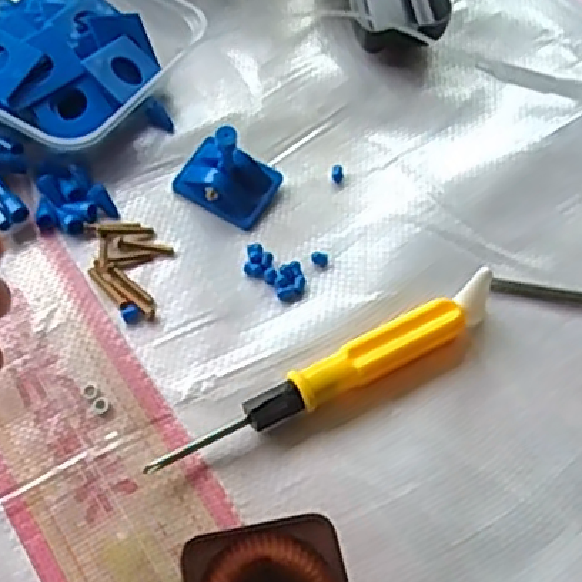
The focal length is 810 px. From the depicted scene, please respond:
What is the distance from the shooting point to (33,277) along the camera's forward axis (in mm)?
360

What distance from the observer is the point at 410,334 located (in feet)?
1.113

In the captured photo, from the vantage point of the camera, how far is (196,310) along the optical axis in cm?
35.4

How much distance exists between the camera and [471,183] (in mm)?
395

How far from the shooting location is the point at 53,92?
0.381 meters

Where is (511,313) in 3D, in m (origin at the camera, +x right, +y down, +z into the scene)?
(0.096, 0.010, 0.362)

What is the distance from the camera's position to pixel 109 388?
32.9cm

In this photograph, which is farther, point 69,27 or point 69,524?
point 69,27

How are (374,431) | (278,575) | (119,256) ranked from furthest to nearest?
(119,256), (374,431), (278,575)

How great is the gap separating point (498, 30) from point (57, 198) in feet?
0.849

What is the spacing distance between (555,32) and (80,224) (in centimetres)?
28.5

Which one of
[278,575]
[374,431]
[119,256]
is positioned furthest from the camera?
[119,256]

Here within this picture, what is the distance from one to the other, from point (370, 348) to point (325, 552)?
89 mm

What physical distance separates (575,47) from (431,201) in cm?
14.5

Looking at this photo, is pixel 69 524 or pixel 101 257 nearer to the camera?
pixel 69 524

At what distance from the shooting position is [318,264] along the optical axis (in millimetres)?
370

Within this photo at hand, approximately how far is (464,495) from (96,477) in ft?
0.467

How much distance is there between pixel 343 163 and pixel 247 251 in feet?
0.236

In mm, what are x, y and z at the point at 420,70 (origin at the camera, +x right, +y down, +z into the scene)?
(68, -118, 438)

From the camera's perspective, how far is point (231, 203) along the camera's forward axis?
0.375 meters

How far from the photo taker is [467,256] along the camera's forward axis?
376mm

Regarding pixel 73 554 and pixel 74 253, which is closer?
pixel 73 554

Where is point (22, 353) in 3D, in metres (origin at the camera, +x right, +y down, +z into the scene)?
(-0.114, 0.026, 0.338)
